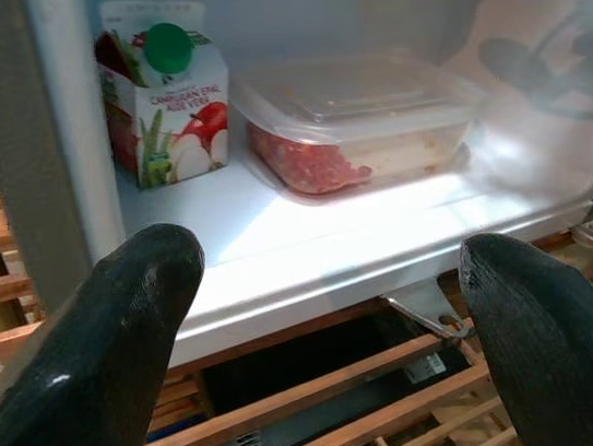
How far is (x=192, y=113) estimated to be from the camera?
0.270m

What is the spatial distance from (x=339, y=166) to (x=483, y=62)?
21.3cm

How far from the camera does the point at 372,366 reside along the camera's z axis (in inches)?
10.10

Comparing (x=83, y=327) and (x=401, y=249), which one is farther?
(x=401, y=249)

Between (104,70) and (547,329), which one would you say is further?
(104,70)

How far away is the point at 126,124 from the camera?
0.863 feet

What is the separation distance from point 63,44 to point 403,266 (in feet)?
0.715

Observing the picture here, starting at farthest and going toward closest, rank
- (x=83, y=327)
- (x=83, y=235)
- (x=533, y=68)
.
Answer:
1. (x=533, y=68)
2. (x=83, y=235)
3. (x=83, y=327)

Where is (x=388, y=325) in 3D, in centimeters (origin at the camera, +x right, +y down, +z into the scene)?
(6.1, 6.7, 29.8)

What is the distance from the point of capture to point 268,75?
31.8 cm

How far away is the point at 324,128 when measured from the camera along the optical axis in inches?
10.26

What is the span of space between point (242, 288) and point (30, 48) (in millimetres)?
152

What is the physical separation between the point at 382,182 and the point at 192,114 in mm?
143

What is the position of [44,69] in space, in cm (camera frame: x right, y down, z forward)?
(-7.0, -4.2, 12.1)

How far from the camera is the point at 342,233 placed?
0.283 meters

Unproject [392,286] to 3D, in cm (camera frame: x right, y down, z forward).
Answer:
(6.1, 4.0, 28.3)

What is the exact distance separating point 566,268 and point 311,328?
0.219 m

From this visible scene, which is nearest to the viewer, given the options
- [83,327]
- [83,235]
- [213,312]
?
[83,327]

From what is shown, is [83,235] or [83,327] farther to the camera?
[83,235]

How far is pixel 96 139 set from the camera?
14.3cm

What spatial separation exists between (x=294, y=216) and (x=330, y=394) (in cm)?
10.8

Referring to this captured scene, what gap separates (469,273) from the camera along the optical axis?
0.097m

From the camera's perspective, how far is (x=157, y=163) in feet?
0.904
